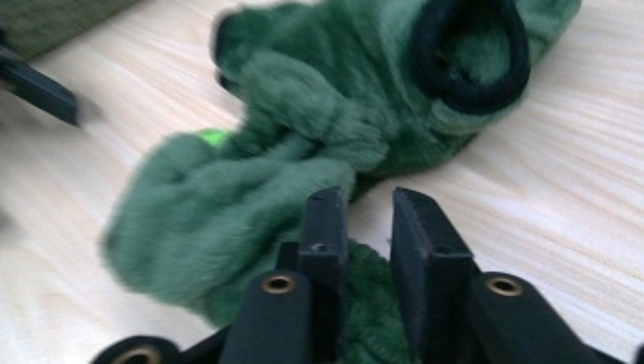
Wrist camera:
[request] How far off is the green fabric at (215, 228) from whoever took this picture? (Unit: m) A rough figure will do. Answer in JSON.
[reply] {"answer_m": 0.14}
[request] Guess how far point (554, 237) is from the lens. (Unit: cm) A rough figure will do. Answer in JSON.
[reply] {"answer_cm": 16}
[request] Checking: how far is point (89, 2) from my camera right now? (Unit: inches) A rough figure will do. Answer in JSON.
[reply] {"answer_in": 12}
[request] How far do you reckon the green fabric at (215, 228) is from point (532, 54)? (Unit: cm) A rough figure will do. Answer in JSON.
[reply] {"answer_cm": 16}
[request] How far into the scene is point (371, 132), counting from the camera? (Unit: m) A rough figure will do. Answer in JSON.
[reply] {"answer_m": 0.17}
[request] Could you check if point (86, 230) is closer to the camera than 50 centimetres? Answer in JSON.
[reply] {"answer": true}
